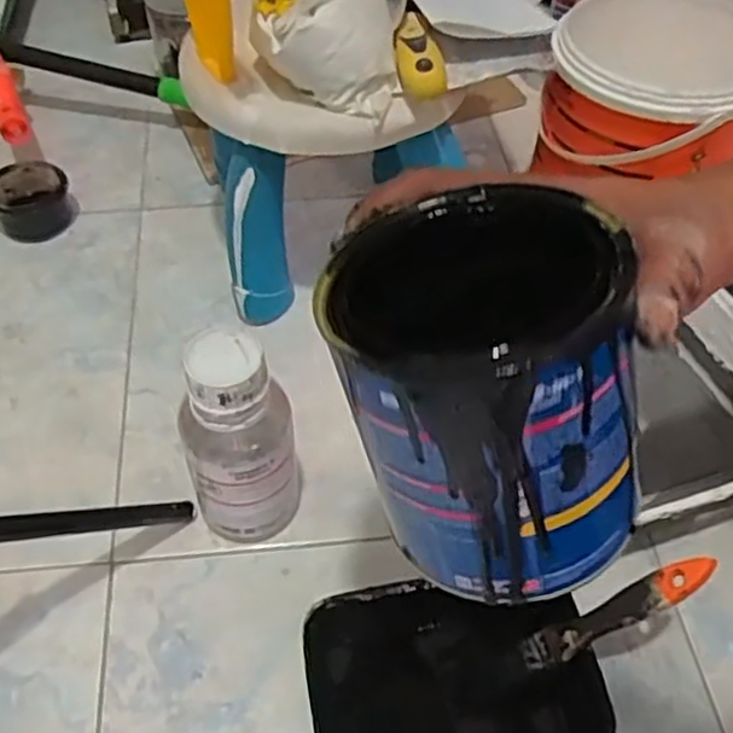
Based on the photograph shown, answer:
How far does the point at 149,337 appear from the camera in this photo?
0.704 meters

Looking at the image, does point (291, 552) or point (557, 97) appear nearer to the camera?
point (291, 552)

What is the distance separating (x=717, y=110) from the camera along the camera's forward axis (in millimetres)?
629

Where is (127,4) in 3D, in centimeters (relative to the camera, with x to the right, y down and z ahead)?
(-30.5, -46.2, 100.6)

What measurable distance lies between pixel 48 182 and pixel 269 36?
36.2 centimetres

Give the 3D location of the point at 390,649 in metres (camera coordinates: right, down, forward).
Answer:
(0.015, 0.180, 0.507)

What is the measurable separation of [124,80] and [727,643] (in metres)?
0.773

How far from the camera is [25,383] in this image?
663 mm

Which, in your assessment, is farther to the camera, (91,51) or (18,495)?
(91,51)

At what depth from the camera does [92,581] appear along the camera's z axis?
55.4 centimetres

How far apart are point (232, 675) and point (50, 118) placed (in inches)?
26.41

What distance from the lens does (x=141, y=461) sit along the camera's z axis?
0.617 m

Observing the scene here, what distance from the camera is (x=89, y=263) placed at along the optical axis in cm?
75.6

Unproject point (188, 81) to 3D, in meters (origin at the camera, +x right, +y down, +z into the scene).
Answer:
(-0.135, -0.217, 0.601)

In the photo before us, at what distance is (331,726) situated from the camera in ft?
1.514

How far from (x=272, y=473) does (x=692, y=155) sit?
0.429 m

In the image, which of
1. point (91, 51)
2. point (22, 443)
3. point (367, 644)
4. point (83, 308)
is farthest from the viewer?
point (91, 51)

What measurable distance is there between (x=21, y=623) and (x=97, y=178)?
0.480 meters

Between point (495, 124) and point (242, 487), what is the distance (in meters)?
0.550

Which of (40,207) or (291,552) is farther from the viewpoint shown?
(40,207)

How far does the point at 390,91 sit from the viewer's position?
58.0cm

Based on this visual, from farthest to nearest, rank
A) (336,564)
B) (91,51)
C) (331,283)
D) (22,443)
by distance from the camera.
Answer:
(91,51), (22,443), (336,564), (331,283)

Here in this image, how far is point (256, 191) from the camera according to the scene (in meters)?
0.613
